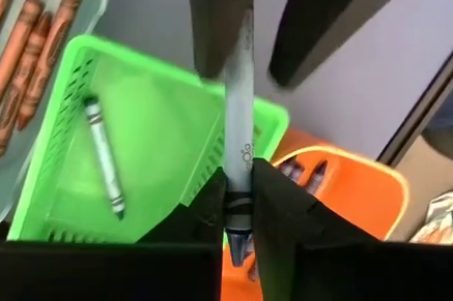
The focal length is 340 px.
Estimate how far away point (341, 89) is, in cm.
23.8
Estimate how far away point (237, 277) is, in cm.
27.1
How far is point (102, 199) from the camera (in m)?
0.226
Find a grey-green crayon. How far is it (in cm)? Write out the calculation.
Pixel: (241, 115)
Edge pixels: (238, 34), (238, 265)
Apparent size = 265 - 34 = 231 px
Real size ~ 6.2 cm
Distance from the camera = focal length * real size / apparent size = 340 * 6.2 / 231 = 9.1 cm
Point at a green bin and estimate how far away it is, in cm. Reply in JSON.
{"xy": [158, 93], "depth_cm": 21.1}
